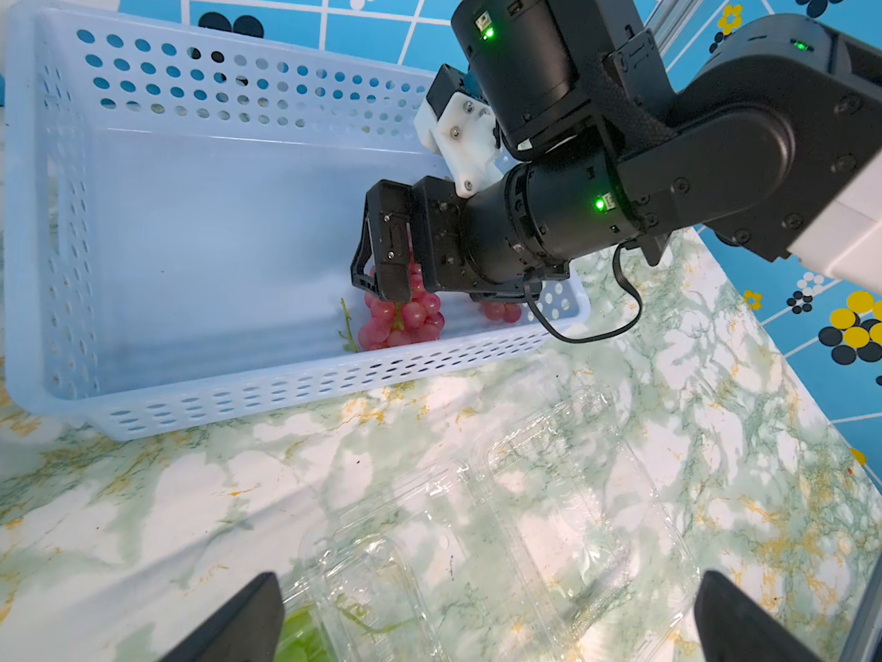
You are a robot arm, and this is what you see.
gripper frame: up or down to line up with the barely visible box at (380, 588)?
Down

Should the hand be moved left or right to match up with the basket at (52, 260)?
Left

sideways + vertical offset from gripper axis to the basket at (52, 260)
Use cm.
22.2 centimeters to the left and 3.0 centimeters up

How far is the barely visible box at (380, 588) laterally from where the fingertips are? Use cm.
6.6 centimeters to the left

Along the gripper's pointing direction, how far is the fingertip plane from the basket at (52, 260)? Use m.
About 0.153 meters

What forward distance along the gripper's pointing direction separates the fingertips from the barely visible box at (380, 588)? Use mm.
About 122 millimeters

